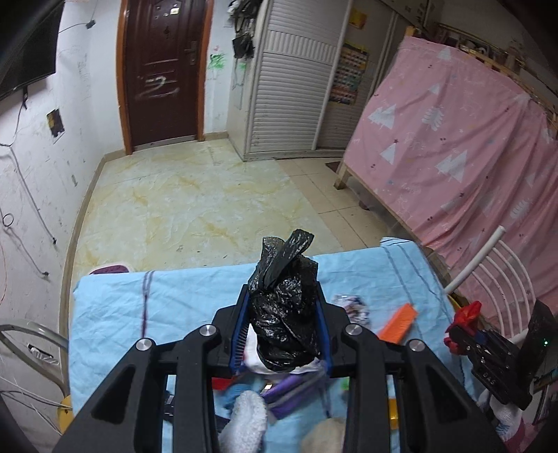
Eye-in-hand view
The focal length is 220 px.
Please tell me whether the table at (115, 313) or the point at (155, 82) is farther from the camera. the point at (155, 82)
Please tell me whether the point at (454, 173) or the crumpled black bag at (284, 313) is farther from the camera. the point at (454, 173)
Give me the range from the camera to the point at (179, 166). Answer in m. approximately 1.692 metres
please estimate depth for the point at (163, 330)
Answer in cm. approximately 19.7 centimetres
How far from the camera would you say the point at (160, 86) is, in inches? approximately 56.8 inches
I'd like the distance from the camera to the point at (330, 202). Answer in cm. approximately 167.7 centimetres
